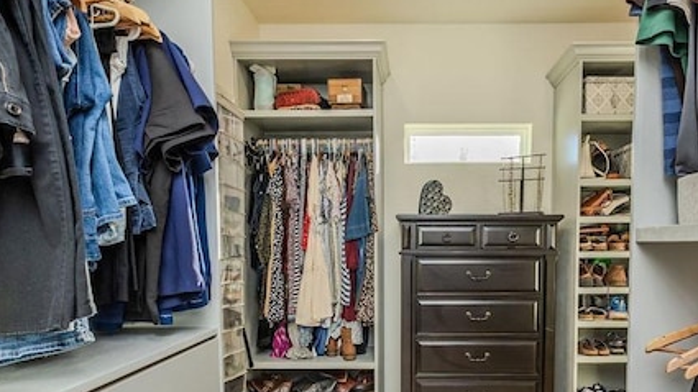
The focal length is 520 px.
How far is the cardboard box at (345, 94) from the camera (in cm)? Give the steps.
Endpoints: (327, 92), (363, 92)
Actual size ≈ 19.0 cm
Size in the image = 363 - 327 = 36 px
Depth = focal length × actual size / size in the image = 520 × 19.0 / 36 = 274.4 cm
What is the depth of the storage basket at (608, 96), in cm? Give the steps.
Endpoints: (582, 95), (634, 95)
Actual size ≈ 27.5 cm
Size in the image = 634 - 582 = 52 px
Depth = focal length × actual size / size in the image = 520 × 27.5 / 52 = 275.0 cm
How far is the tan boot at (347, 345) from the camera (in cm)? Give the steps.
Endpoints: (346, 327), (348, 360)
Actual size ≈ 18.7 cm
Size in the image = √((348 - 346)² + (360 - 327)²) = 33 px
Depth = focal length × actual size / size in the image = 520 × 18.7 / 33 = 294.7 cm
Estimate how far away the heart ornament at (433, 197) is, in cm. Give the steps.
Endpoints: (434, 179), (434, 215)
Actual size ≈ 20.3 cm
Size in the image = 215 - 179 = 36 px
Depth = focal length × actual size / size in the image = 520 × 20.3 / 36 = 293.2 cm
